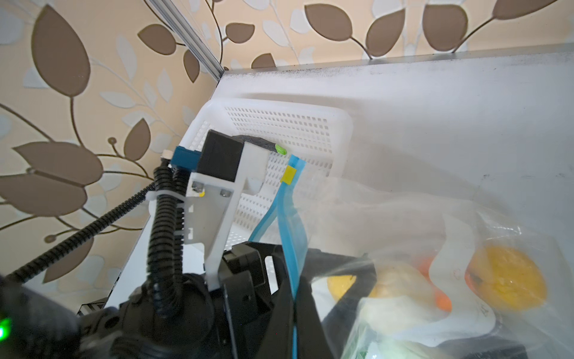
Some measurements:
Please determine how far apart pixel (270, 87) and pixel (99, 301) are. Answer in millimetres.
That's roughly 699mm.
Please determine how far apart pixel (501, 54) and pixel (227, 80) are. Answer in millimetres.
That's roughly 670mm.
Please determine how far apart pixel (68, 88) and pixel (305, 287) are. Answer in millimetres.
That's roughly 633mm.
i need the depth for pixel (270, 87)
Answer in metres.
0.562m from the camera.
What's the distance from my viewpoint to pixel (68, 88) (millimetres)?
427mm, roughly.
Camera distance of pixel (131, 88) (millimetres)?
Its depth is about 523mm.
